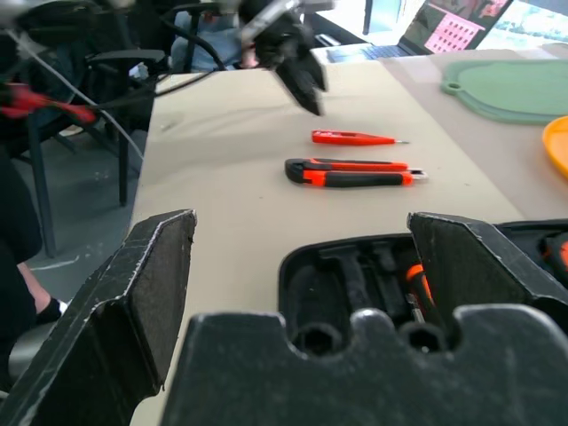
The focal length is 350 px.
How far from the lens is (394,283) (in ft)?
0.90

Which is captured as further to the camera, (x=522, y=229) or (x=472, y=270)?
(x=522, y=229)

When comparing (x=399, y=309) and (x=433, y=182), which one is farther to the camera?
(x=433, y=182)

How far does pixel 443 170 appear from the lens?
0.40 meters

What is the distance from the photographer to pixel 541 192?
373 mm

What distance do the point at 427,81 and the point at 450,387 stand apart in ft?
2.04

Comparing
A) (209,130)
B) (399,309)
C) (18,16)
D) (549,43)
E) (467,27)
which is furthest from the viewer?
(467,27)

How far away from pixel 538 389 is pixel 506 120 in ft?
1.76

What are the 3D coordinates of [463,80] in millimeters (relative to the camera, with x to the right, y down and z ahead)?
(294, -209, 563)

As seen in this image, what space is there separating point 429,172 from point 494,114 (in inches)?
6.99

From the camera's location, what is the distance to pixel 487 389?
0.132 feet

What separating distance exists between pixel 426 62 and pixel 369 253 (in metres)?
0.50

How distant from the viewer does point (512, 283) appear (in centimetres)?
6.1

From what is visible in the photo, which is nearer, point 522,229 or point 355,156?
point 522,229

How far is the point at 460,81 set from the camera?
22.06 inches

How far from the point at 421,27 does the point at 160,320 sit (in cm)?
124.7

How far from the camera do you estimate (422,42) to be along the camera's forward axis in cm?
106.0

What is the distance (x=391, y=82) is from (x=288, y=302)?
1.497ft

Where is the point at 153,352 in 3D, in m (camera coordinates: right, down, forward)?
(-0.024, 0.027, 0.066)

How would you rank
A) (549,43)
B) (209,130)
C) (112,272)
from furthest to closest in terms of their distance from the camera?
(549,43)
(209,130)
(112,272)

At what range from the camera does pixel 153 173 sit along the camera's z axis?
408 mm

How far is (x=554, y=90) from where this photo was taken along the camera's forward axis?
20.79 inches

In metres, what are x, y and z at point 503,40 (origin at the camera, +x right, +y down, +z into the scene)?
(0.555, -0.423, 0.872)
